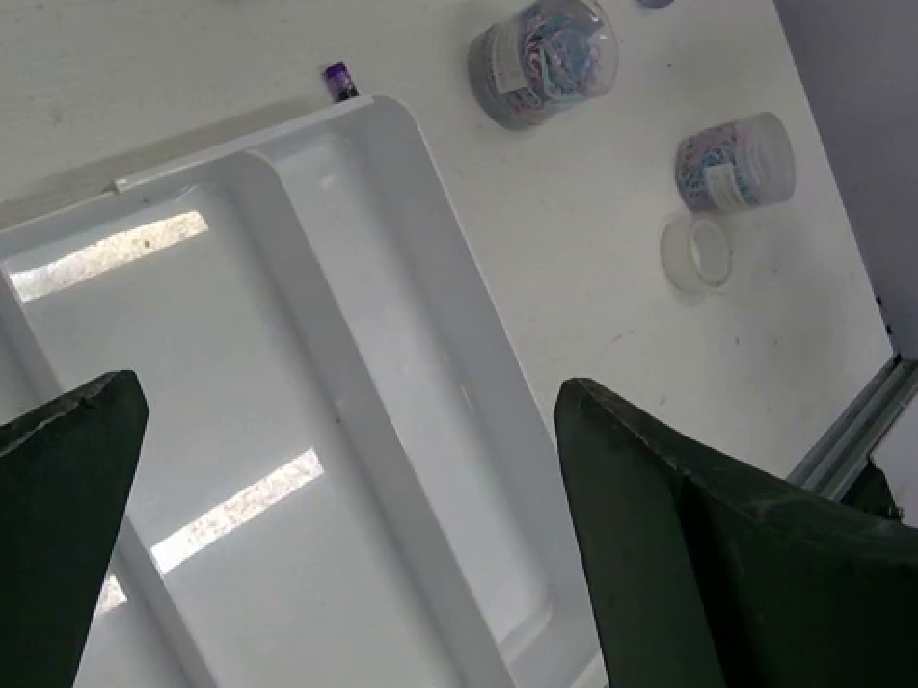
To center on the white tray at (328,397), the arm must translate left.
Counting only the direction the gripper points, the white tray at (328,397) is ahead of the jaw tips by 9 centimeters.
